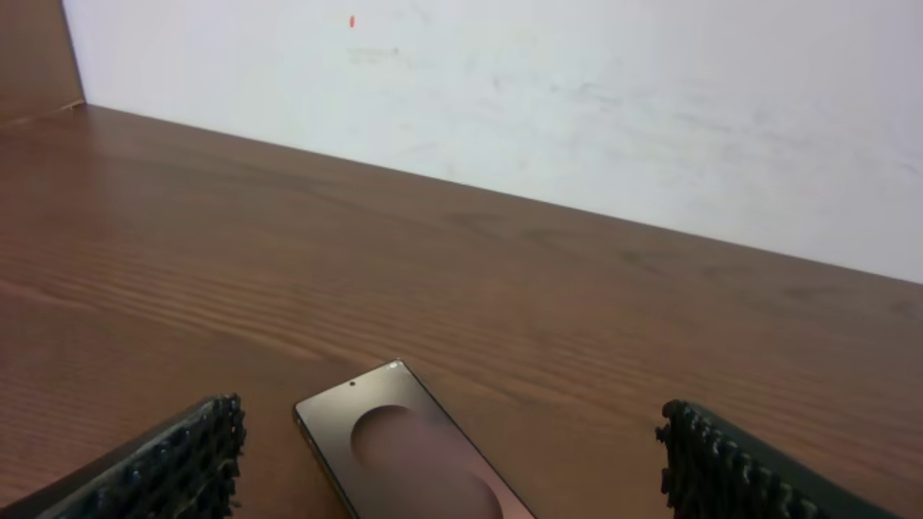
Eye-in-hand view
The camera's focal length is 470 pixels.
* **fingers to the phone near (408, 469) forward along the approach axis:** 0.109 m
* **lateral move to align with the phone near (408, 469):** 0.030 m left
* **Wrist camera up/down from the gripper axis toward the phone near (408, 469):** down
